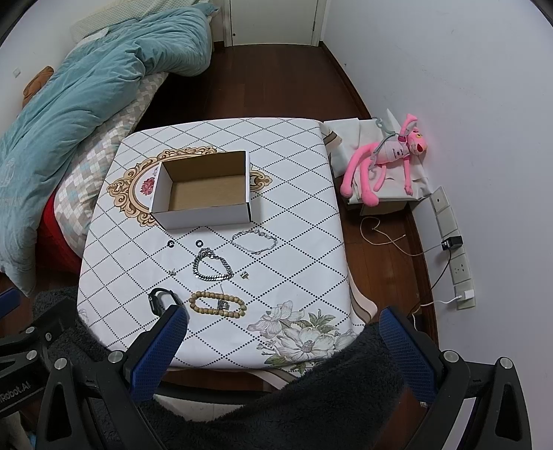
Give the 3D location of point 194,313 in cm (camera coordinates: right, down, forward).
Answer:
(-14.3, 14.9, 35.6)

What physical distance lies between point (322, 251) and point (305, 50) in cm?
223.7

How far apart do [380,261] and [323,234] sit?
22.44 inches

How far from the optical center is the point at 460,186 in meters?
0.57

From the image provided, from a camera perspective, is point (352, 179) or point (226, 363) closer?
point (226, 363)

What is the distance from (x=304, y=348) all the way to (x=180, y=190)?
0.39 m

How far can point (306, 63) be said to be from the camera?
1.61 meters

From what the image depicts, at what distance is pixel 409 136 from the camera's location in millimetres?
727

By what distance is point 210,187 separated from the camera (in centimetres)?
46.1

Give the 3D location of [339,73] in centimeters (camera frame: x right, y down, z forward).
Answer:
(48.9, -121.8, 149.4)

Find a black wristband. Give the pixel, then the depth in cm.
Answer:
(156, 301), 35.0 cm

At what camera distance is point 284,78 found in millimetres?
1448

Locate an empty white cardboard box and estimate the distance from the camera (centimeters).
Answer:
(207, 215), 39.6 centimeters

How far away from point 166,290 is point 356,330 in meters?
0.35

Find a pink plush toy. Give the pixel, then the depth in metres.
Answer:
[382, 156], 0.806 metres

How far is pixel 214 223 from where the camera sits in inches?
16.65

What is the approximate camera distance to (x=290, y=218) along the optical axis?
0.44 metres

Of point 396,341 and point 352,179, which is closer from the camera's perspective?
point 396,341

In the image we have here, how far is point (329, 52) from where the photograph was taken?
5.306ft

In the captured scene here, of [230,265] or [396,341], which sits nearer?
[396,341]

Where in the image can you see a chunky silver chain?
(211,266)

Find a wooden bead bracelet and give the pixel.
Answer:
(217,304)

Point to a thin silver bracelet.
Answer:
(254,241)
